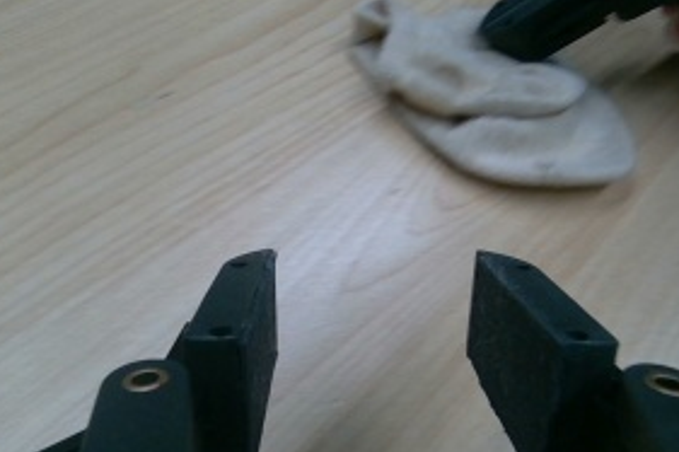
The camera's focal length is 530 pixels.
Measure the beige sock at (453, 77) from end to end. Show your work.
Actual size ~ 12.1 cm
Endpoints: (355, 11), (608, 181)
Size in the image = sqrt((608 - 355)**2 + (181 - 11)**2) = 305 px
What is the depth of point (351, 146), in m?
0.189
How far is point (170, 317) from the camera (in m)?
0.148
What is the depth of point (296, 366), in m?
0.142
